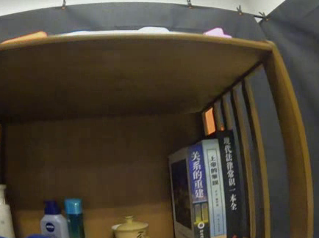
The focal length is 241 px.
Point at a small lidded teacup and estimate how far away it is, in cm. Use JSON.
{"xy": [129, 233], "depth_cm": 45.8}
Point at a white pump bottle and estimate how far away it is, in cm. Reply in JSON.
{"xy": [3, 212], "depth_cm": 43.0}
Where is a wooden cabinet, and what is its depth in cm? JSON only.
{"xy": [108, 173], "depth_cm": 55.8}
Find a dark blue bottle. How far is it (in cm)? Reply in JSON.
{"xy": [54, 223], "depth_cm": 45.2}
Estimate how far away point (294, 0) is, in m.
0.965
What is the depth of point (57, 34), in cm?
97.2
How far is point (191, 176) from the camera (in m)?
0.407
